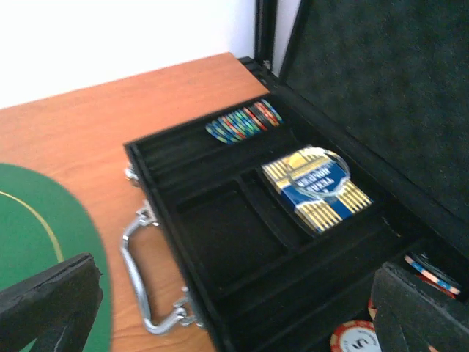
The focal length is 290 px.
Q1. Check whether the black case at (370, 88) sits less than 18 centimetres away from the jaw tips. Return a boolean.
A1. false

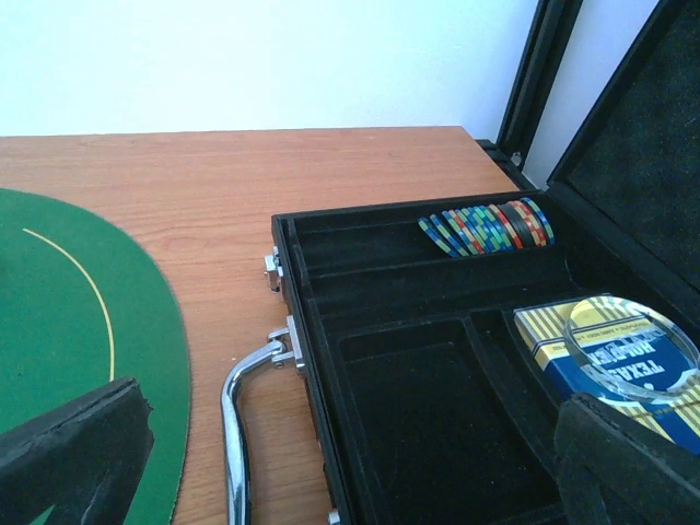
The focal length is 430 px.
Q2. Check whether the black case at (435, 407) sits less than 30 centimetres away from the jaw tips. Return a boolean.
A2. true

